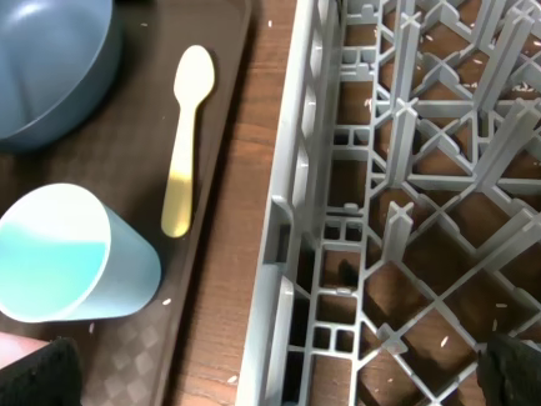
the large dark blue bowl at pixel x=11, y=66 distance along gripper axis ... 34.0cm.
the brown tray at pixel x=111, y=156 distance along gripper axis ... 25.0cm.
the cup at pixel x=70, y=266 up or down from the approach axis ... Down.
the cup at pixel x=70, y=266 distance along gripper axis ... 15.5cm.
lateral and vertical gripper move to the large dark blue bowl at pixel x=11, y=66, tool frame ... 25.4cm to the left, 4.7cm up.
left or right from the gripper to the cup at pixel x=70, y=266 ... Left.
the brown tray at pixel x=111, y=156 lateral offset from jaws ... 13.4cm to the left.
